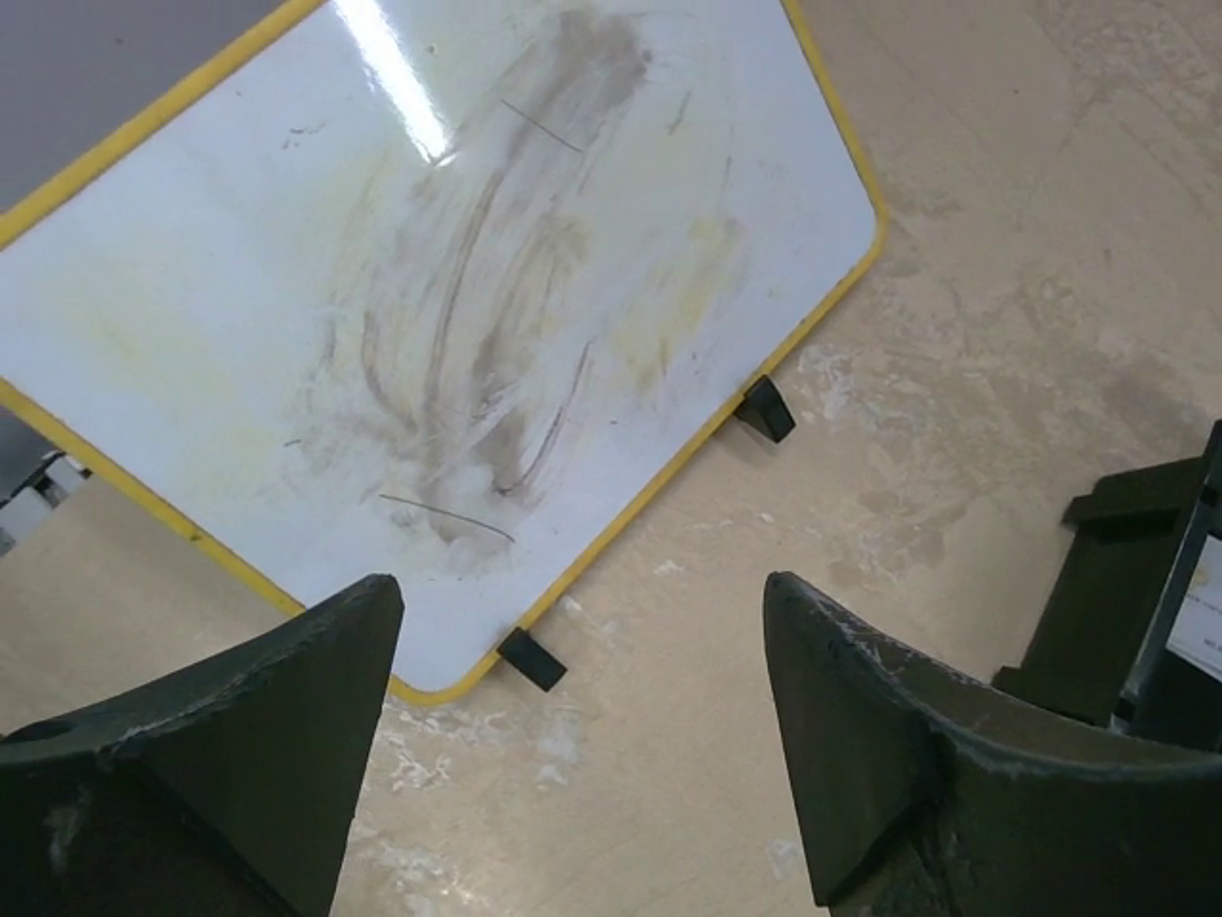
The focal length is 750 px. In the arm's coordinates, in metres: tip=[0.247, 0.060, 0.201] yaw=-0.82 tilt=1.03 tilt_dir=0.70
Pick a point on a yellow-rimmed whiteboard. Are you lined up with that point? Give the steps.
Yellow-rimmed whiteboard: at (442, 287)
Where the gripper would land, going straight down: (563, 605)
Offset right in the picture ≈ -0.045 m
Offset up in the picture ≈ 0.105 m
Picture right, in the arm's axes = (cos(yaw), sin(yaw)) = (cos(-0.82), sin(-0.82)) = (0.682, -0.731)
Picture up, in the arm's axes = (-sin(yaw), cos(yaw)) = (0.731, 0.682)
Move = offset right × picture right + offset up × picture up = -0.045 × (0.682, -0.731) + 0.105 × (0.731, 0.682) = (0.046, 0.105) m
Goal = tip + move = (0.247, 0.060) + (0.046, 0.105) = (0.293, 0.165) m
Length of the move = √(0.046² + 0.105²) = 0.115 m
Lined up (within 0.02 m)? 0.115 ≥ 0.02, so no
